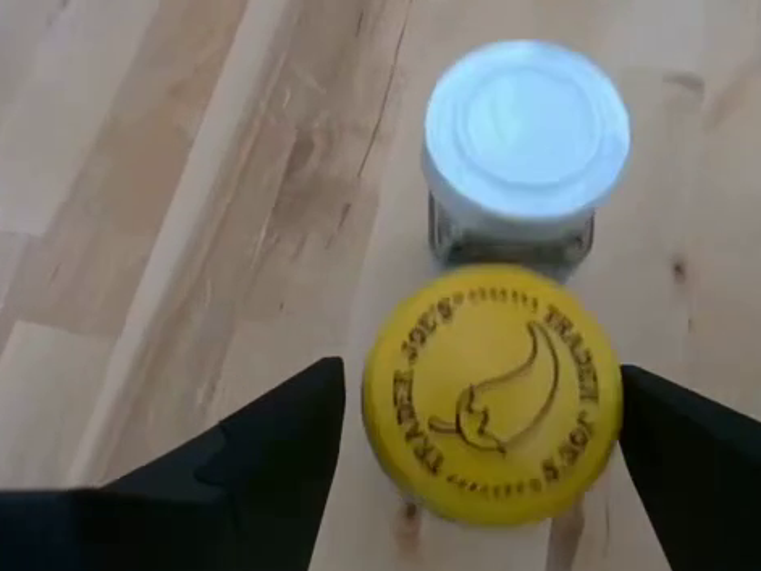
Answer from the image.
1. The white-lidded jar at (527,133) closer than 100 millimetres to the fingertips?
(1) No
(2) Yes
2
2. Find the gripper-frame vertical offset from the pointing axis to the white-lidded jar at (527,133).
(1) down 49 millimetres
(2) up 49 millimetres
2
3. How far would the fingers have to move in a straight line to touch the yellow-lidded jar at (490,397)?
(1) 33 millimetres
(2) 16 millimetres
2
